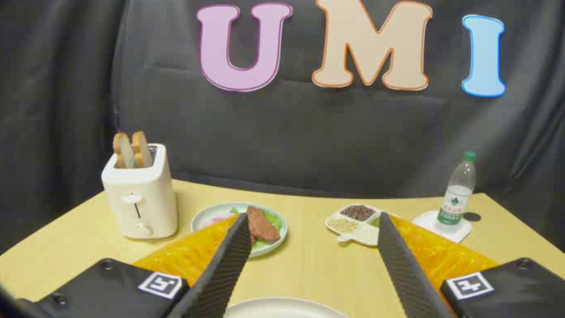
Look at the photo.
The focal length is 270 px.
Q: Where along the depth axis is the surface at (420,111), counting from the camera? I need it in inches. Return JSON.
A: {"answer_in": 32.1}
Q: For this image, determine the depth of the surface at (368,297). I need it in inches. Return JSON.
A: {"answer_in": 15.4}
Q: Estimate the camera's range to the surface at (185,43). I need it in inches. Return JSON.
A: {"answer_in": 33.5}
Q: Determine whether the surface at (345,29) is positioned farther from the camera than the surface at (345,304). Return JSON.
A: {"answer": true}
